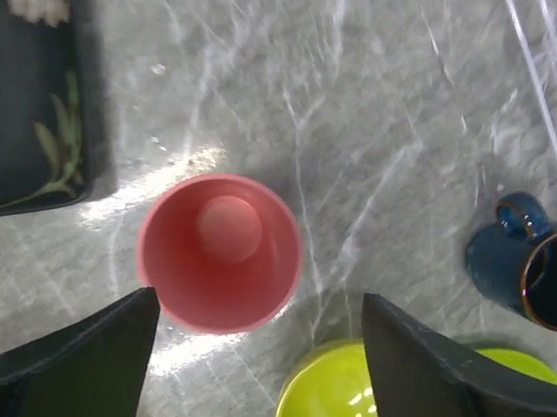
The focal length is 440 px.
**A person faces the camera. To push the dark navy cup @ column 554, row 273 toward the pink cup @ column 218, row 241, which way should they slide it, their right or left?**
right

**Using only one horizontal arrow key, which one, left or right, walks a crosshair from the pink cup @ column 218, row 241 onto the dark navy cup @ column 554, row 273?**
right

